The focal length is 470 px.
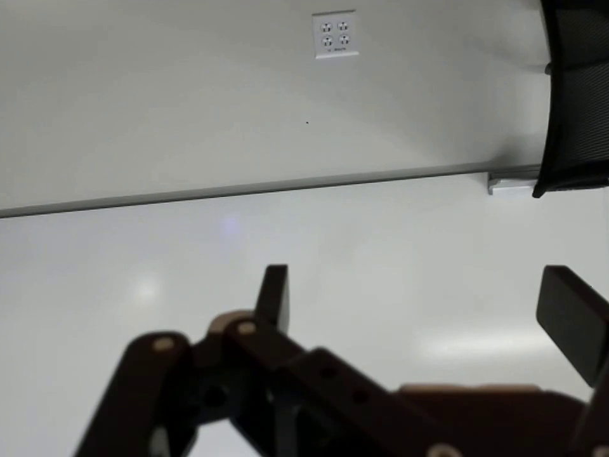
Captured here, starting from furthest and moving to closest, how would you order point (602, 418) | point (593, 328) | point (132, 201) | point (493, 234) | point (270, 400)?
point (132, 201)
point (493, 234)
point (593, 328)
point (270, 400)
point (602, 418)

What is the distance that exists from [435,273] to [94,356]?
0.94 metres

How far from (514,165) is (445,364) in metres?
0.56

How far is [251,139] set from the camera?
48.93 inches

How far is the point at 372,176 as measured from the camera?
1.24m

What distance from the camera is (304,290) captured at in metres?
1.24

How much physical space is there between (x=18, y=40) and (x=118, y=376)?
143.5 cm

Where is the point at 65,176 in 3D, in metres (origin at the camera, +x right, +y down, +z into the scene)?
(-0.641, -0.140, 1.281)

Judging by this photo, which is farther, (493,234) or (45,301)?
(45,301)

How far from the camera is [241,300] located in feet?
4.12

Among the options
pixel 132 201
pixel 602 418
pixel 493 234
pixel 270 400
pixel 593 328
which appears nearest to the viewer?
pixel 602 418

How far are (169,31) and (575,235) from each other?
1174mm

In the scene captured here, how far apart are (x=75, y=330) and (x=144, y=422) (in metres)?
1.36

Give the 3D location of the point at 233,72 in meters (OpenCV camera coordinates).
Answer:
(-0.184, -0.405, 1.222)

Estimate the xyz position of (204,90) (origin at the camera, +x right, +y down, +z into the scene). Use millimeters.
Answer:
(-260, -360, 1230)

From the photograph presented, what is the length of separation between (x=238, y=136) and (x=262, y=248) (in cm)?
30.4

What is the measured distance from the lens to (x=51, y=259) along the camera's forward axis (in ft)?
4.24

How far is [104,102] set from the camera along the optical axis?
1247mm

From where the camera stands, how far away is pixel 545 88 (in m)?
1.18

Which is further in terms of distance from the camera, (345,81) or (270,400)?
(345,81)

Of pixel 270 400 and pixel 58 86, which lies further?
pixel 58 86

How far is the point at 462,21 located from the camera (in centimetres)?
116.6

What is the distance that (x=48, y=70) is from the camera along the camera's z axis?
4.079 feet
